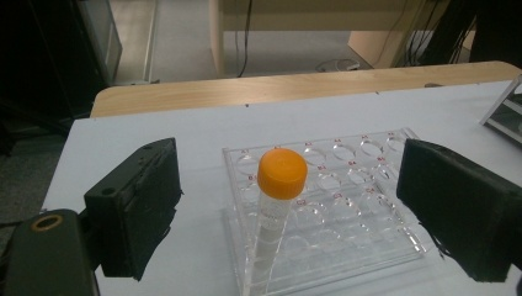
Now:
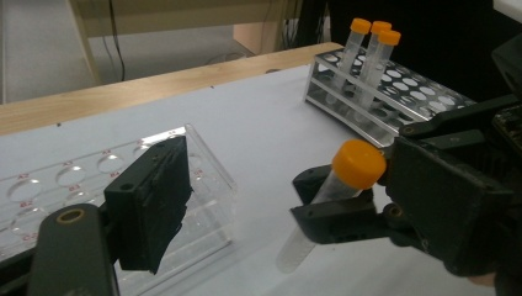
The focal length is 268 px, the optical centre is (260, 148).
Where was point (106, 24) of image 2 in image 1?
[242, 20]
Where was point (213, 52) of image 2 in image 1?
[325, 56]
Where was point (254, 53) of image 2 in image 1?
[368, 62]
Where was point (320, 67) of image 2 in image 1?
[518, 88]
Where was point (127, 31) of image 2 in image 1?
[257, 28]
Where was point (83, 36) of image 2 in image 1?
[219, 29]
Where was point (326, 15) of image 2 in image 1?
[471, 29]
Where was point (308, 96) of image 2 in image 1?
[490, 120]
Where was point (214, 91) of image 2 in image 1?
[380, 98]
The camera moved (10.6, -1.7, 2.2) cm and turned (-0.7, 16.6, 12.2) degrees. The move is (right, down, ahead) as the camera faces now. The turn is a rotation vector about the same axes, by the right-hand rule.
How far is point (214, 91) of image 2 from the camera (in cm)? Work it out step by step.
In image 1: (380, 98)
Lens distortion: small
With the camera's turn undone = (380, 98) rotated by (0.7, -16.6, -12.2) degrees = (284, 84)
Parallax in x = 284 - 214 = 70 px
Pixels from centre = 284 - 260 = 24 px
Depth = (focal length × move right - pixels from centre × move ahead) / parallax = (268 × 10.6 - 24 × 2.2) / 70 = (2840.8 - 52.8) / 70 = 2788 / 70 = 39.8 cm
